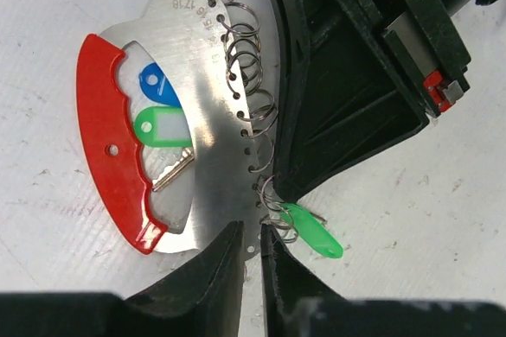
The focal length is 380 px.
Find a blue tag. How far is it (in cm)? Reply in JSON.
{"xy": [156, 87], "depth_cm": 19.6}
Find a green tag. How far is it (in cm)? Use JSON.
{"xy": [161, 126], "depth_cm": 20.2}
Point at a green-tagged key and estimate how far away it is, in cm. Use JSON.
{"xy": [314, 234], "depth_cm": 22.3}
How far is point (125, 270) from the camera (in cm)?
21.1
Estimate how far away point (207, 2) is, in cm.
19.0
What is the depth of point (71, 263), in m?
0.205
